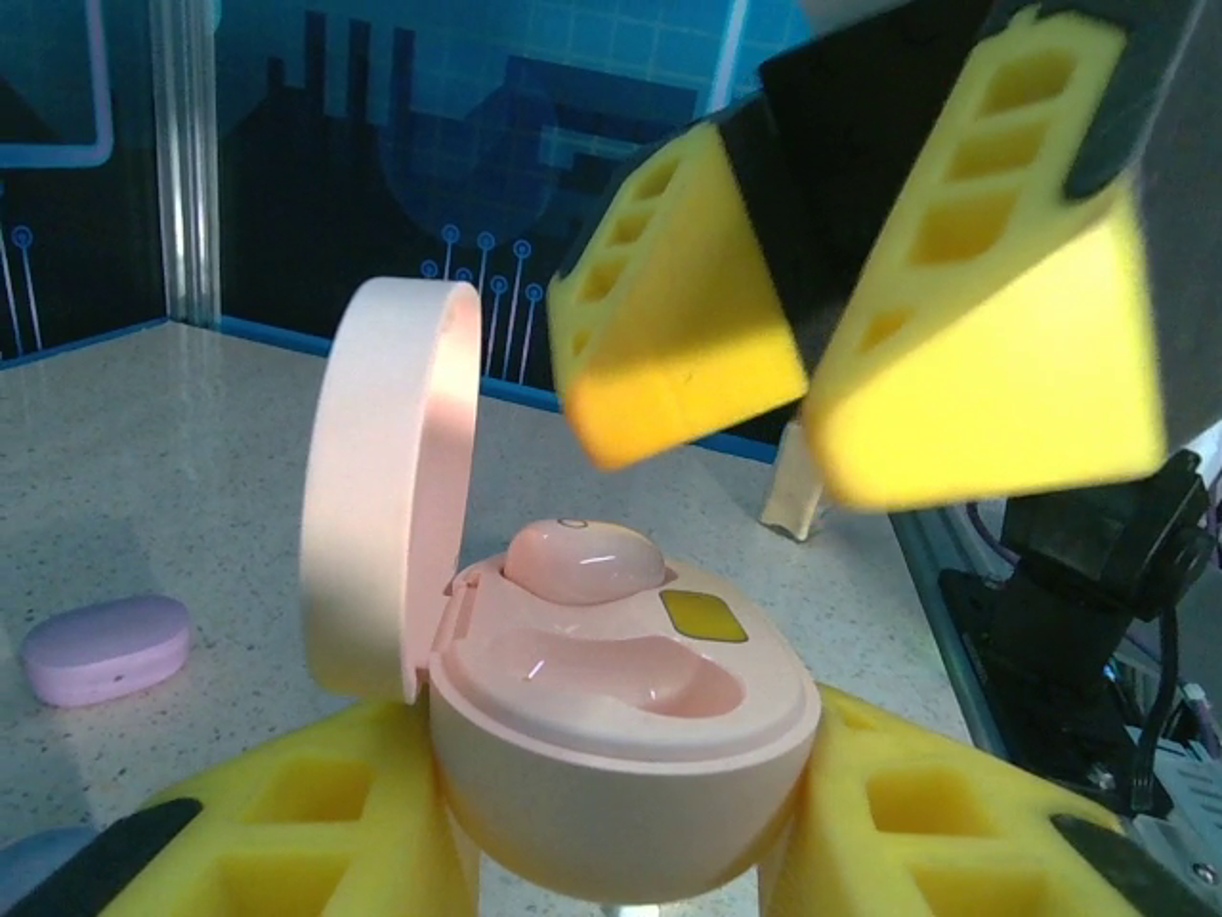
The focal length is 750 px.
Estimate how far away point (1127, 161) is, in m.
0.069
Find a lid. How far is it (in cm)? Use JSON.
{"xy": [388, 476], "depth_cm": 6.0}
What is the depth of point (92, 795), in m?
0.267
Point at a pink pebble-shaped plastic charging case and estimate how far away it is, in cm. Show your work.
Position in the image: (104, 650)
Opposite edges: (97, 605), (120, 696)
Apparent span = sqrt((120 - 97)**2 + (696 - 605)**2) = 94 px
Physical span ~ 4.1 cm
Distance from the camera = focal length * physical span / apparent span = 750 * 4.1 / 94 = 32.7 cm
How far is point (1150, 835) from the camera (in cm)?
33.9
